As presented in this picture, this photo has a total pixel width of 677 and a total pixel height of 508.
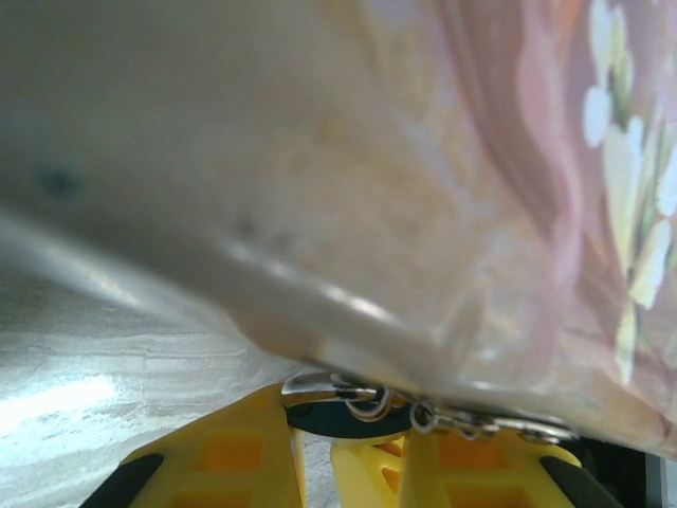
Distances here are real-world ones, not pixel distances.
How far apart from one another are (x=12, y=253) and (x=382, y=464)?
101 millimetres

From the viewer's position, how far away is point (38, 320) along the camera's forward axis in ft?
0.319

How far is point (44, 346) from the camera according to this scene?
0.326 ft

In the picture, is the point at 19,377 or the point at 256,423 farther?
the point at 19,377

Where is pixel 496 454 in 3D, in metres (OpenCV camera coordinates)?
(0.024, 0.032, 0.065)

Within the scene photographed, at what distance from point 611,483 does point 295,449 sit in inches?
4.50

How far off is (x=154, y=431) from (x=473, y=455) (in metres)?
0.101

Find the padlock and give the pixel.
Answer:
(341, 420)

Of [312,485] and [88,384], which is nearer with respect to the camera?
[88,384]

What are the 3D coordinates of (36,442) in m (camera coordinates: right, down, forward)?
(-0.076, 0.047, 0.102)

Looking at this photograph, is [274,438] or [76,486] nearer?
[274,438]

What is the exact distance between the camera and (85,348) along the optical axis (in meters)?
0.107

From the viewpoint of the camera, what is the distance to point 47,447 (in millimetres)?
104

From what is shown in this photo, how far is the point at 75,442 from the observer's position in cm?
10.9

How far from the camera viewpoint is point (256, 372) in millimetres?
156

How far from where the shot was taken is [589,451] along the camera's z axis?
131 millimetres

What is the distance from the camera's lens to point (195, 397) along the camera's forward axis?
137 millimetres
